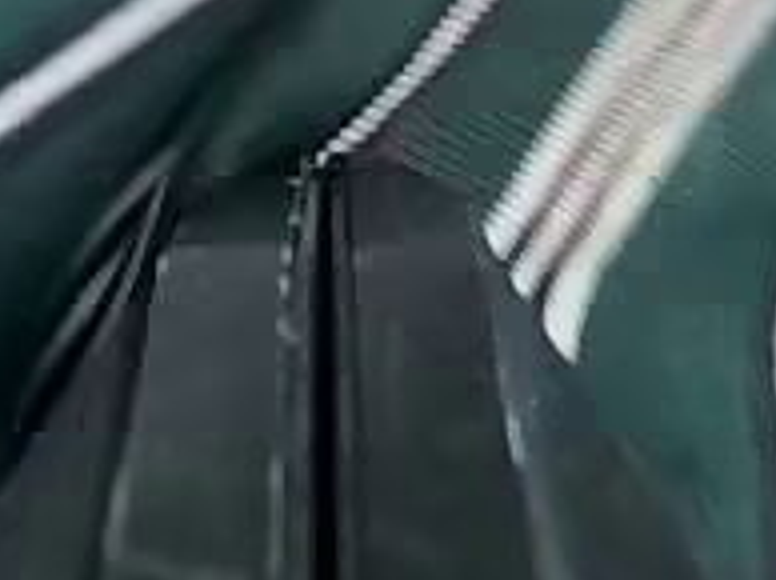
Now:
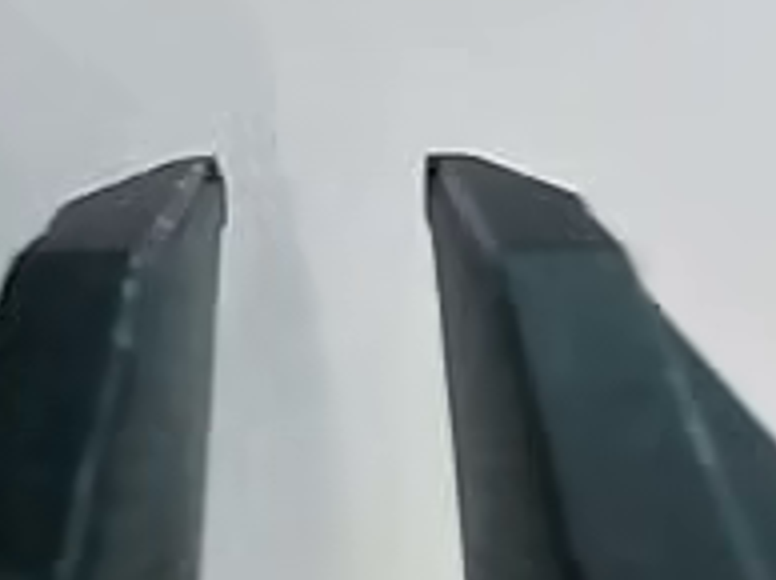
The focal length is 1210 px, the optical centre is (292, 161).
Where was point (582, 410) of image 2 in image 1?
on the gripper
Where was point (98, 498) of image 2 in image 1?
on the gripper
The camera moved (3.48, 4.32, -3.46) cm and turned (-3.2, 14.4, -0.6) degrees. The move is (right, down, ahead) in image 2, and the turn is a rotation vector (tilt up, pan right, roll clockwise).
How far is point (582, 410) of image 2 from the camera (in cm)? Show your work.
Match in image 1: it moves with the camera, so can't triangulate
Depth by eye ~ 6.4 cm
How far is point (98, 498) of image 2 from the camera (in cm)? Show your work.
Match in image 1: it moves with the camera, so can't triangulate
Depth by eye ~ 6.1 cm
